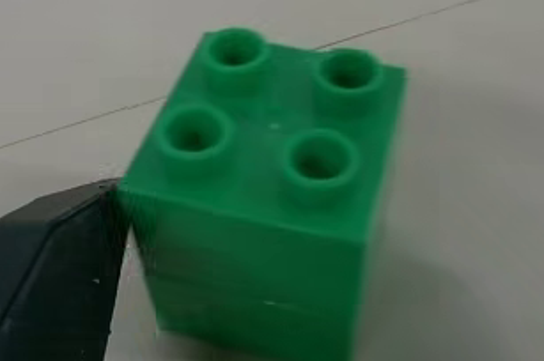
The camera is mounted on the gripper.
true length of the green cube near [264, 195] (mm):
50
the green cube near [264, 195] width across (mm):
34
